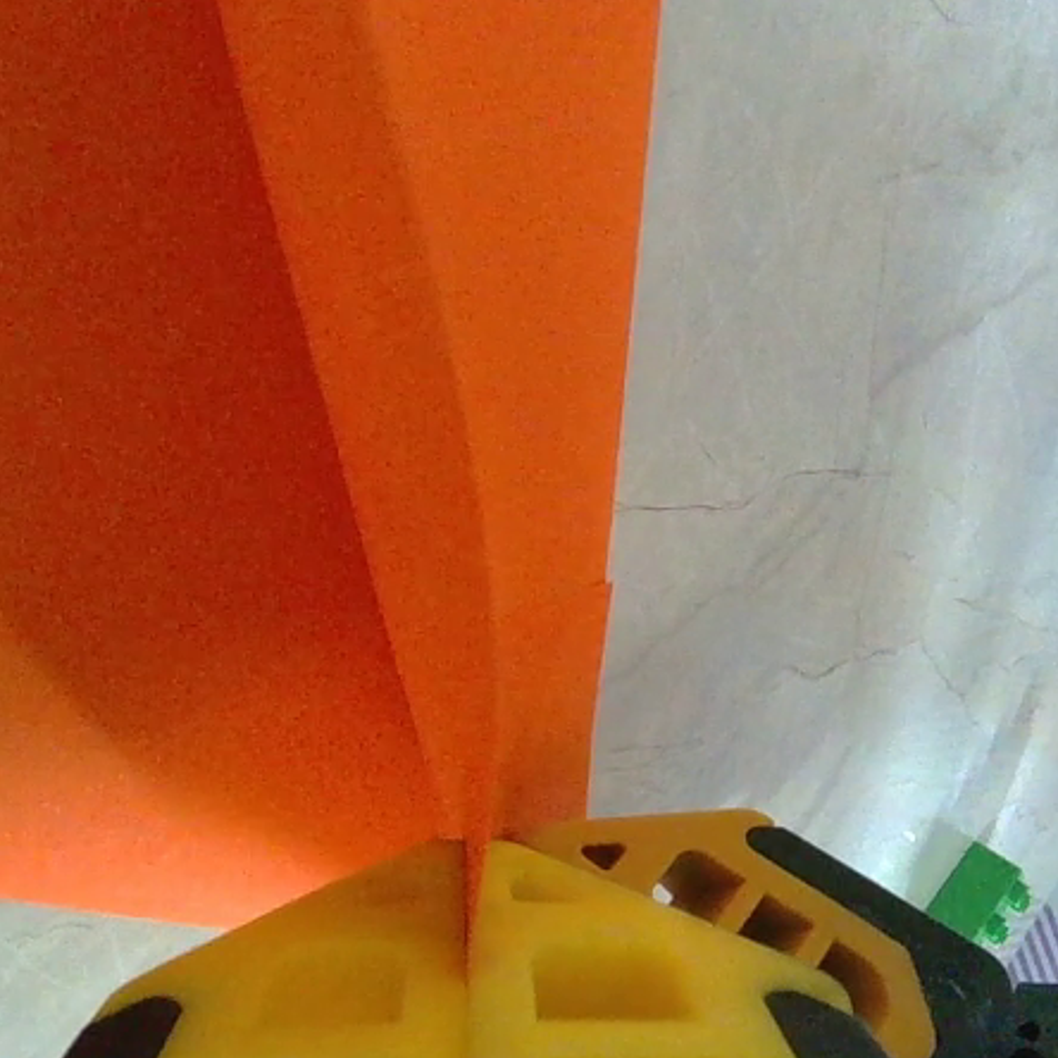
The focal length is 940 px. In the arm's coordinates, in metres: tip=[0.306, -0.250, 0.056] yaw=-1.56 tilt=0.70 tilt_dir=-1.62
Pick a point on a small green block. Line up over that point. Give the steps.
Small green block: at (980, 890)
Going straight down, the gripper lands at: (295, 731)
Error right in the image ≈ 0.287 m
Error up in the image ≈ -0.226 m
Image right, in the arm's axes = (cos(yaw), sin(yaw)) = (cos(-1.56), sin(-1.56)) = (0.011, -1.000)
Image up, in the arm's axes = (-sin(yaw), cos(yaw)) = (1.000, 0.011)
Move = error right · image right + error up · image up = 0.287 · (0.011, -1.000) + (-0.226) · (1.000, 0.011) = (-0.223, -0.289) m
Target = tip + move = (0.306, -0.250) + (-0.223, -0.289) = (0.083, -0.539) m
Distance to move = √((-0.223)² + (-0.289)²) = 0.365 m
Lined up already (within 0.02 m)? 0.365 ≥ 0.02, so no
